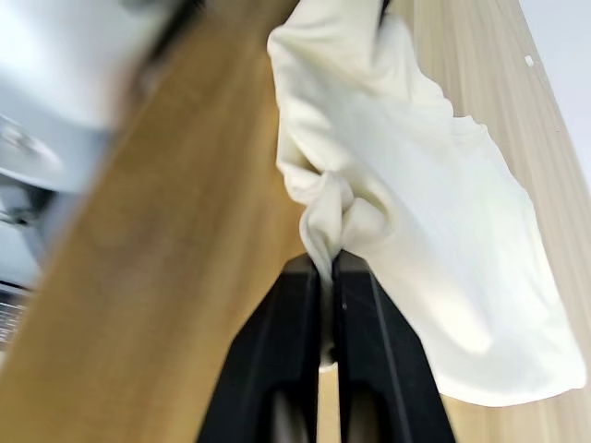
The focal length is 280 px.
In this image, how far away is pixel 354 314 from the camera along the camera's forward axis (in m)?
0.063

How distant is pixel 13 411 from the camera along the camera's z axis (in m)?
0.092

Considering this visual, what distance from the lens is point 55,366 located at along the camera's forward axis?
4.06 inches

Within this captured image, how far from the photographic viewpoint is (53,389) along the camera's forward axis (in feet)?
0.331

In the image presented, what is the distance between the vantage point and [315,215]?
0.285 ft

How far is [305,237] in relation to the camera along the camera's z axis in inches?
3.23
